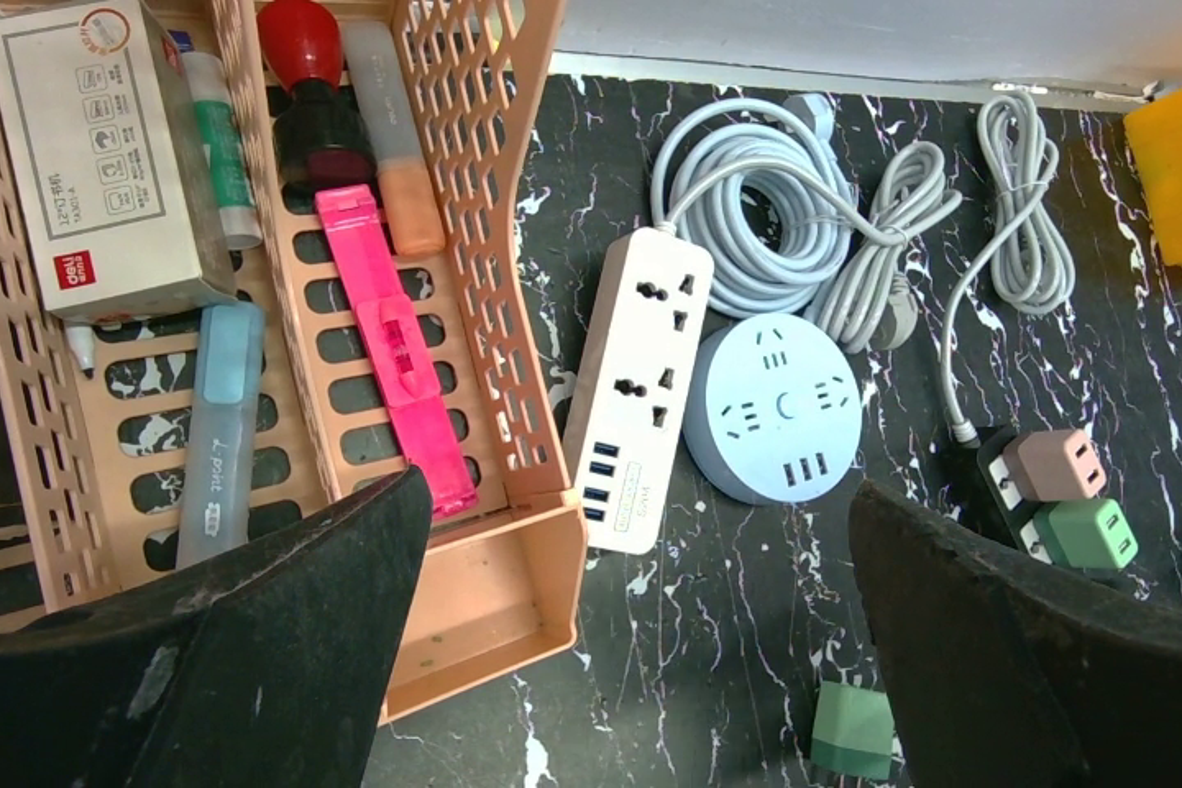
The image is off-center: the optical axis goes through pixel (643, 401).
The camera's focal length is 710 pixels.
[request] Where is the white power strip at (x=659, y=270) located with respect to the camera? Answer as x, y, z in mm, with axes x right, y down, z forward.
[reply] (8, -65, 354)
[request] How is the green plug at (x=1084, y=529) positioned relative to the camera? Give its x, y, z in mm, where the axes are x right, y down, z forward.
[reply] (276, 81, 441)
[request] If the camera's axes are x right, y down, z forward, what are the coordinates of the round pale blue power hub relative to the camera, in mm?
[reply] (70, 15, 392)
